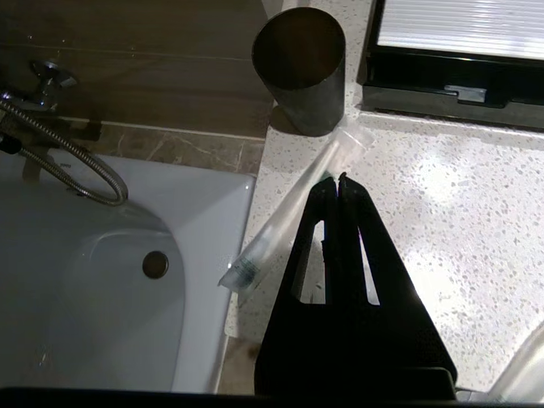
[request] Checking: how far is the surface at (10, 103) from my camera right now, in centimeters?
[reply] Roughly 52 centimeters from the viewpoint.
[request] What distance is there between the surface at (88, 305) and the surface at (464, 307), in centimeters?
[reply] The distance is about 106 centimeters.
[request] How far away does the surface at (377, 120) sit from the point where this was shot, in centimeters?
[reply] Maybe 38 centimeters.
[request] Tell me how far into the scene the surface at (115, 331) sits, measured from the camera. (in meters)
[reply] Close to 1.06 meters.
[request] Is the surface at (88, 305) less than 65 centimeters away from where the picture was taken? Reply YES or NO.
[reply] NO
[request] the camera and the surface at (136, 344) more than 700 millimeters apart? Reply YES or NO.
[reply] YES
